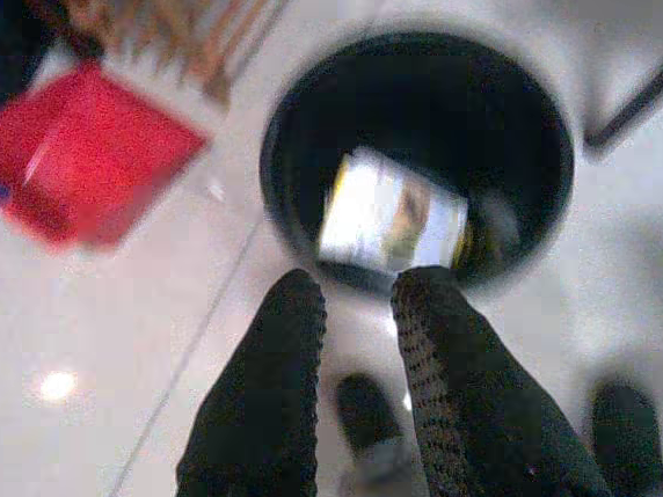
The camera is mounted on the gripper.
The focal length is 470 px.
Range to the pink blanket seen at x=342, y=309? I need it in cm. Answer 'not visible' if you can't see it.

not visible

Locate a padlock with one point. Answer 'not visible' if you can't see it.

not visible

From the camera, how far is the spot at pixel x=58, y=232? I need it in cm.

I'd say 64.3 cm.

